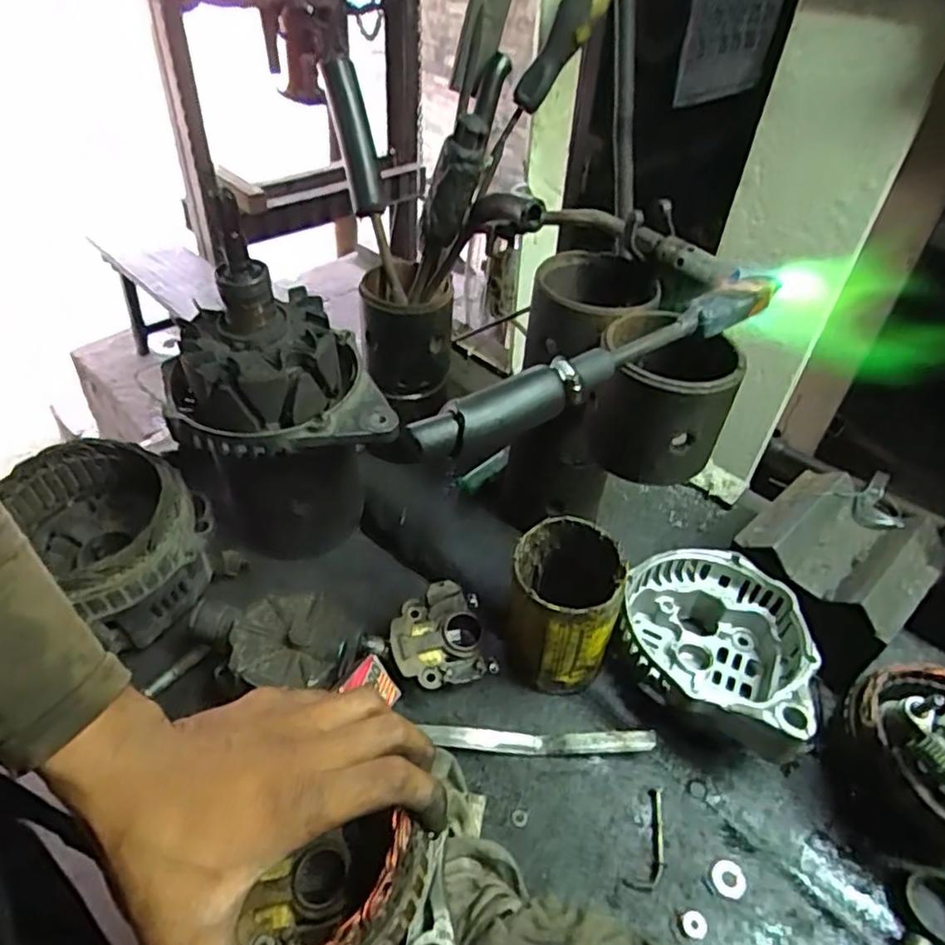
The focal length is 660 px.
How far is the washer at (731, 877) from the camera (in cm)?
39.9
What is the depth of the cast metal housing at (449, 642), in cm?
49.2
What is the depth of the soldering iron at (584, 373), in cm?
37.5
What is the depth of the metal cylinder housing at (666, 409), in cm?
42.7
